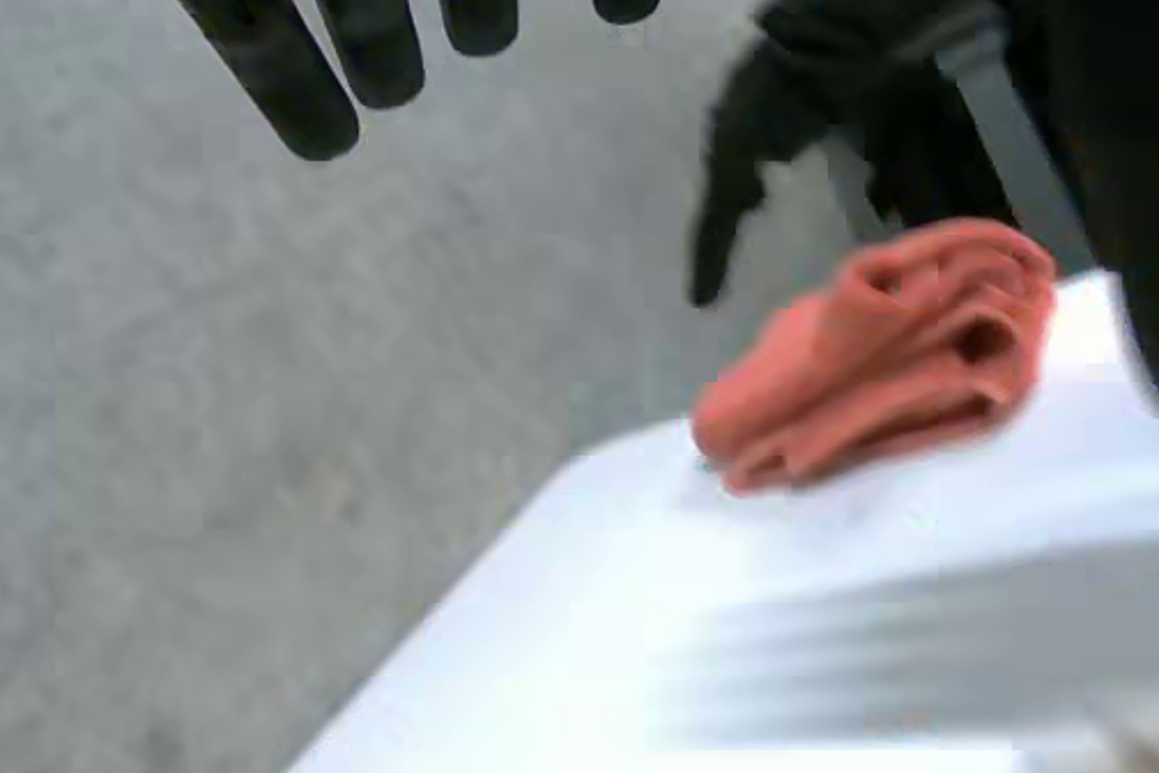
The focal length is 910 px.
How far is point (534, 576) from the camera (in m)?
0.68
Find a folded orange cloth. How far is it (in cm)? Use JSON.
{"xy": [897, 346], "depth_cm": 51.1}
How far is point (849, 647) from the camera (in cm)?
40.1
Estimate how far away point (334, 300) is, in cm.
74.2
